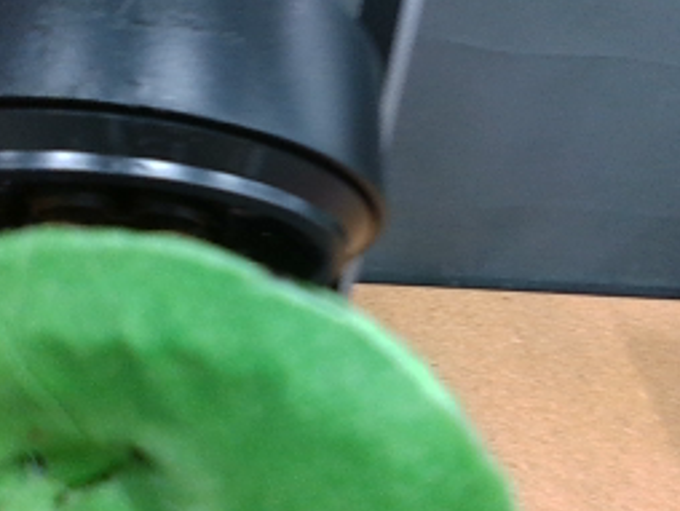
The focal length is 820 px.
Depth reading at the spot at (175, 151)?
Approximately 4.9 in.
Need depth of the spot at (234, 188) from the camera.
5.1 in from the camera.
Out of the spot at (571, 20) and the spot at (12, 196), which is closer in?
The spot at (12, 196), I think.
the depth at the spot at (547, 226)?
26.0 in from the camera.
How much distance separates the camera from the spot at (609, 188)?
It's 25.6 in away.
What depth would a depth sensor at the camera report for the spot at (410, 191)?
Its depth is about 23.9 in.
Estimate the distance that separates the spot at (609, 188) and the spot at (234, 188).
It comes to 22.5 in.
